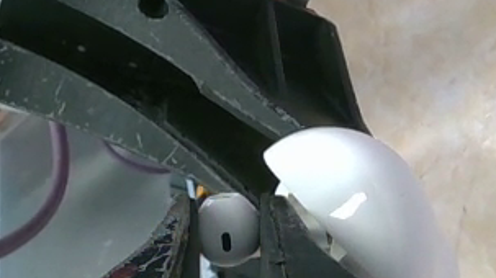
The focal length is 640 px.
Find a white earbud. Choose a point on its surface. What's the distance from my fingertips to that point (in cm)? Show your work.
Where the fingertips would meet: pixel (239, 205), depth ≈ 14.9 cm
White earbud: pixel (228, 219), depth ≈ 14.3 cm
Ahead = object depth − fingertip depth = 14.3 − 14.9 = -0.6 cm
Right of the fingertips ≈ -0.2 cm
Down from the fingertips ≈ 0.3 cm
Distance = √(ahead² + right² + down²) = √((-0.6)² + (-0.2)² + 0.3²) = 0.7 cm
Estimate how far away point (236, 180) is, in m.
0.18
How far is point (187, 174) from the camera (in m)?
0.18
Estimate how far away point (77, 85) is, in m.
0.19
